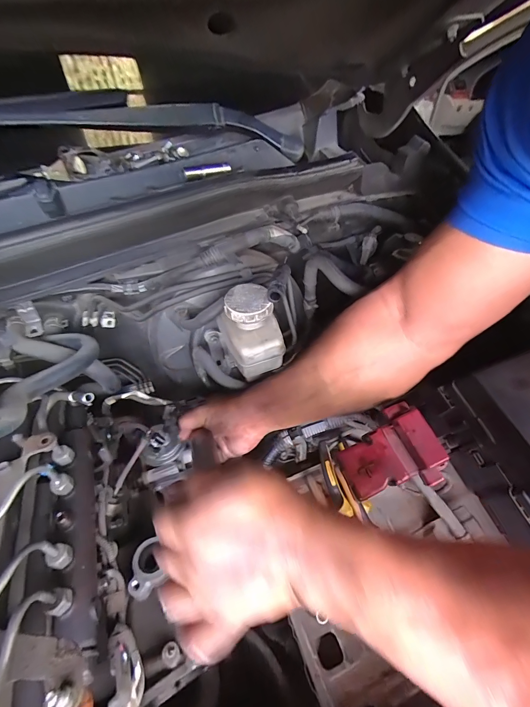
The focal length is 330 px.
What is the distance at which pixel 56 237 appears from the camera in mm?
325

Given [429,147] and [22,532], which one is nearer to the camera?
[22,532]

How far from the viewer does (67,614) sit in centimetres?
27.0

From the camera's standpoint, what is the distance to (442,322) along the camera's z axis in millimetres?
295

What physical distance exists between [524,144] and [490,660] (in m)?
0.286

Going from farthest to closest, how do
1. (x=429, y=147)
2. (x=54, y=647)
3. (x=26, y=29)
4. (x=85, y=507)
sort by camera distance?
1. (x=429, y=147)
2. (x=85, y=507)
3. (x=26, y=29)
4. (x=54, y=647)

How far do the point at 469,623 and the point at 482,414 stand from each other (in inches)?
8.51

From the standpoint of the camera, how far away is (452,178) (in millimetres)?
512

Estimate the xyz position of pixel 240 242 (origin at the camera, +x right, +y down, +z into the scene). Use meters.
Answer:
(-0.032, -0.143, 0.419)

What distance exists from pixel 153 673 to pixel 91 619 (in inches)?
3.90

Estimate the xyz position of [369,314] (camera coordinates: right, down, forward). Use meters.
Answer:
(0.107, -0.041, 0.336)

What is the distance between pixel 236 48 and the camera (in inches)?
13.48

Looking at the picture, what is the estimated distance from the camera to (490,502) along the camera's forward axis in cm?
34.2

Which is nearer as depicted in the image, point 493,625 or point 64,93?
point 493,625

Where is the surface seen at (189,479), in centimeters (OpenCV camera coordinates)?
(-5.9, 9.8, 25.5)

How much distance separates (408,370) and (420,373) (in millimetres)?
13

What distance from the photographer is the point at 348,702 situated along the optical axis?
1.164 feet

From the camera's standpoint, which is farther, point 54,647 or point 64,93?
point 64,93

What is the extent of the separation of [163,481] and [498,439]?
440mm

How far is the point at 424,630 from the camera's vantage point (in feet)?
0.552

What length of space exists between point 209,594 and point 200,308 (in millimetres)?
348

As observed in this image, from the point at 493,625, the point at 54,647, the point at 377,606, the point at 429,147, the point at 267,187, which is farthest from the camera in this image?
the point at 429,147

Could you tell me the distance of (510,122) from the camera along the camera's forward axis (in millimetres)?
210
